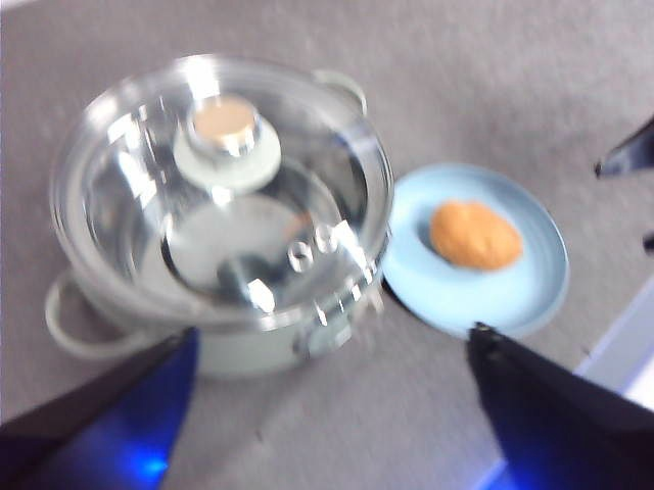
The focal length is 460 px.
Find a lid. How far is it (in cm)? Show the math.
Position in the image: (221, 184)
Endpoints: (57, 173), (388, 213)
Size in pixels = √((388 − 57)² + (213 − 173)²) = 333 px
Real size ≈ 24.0 cm
Depth = focal length × real size ÷ size in pixels = 460 × 24.0 ÷ 333 = 33.2 cm
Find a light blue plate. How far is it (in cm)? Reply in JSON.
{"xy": [516, 298], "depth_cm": 46.8}
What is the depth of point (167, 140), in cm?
38.8
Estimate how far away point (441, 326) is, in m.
0.441
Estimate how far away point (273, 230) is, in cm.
38.1
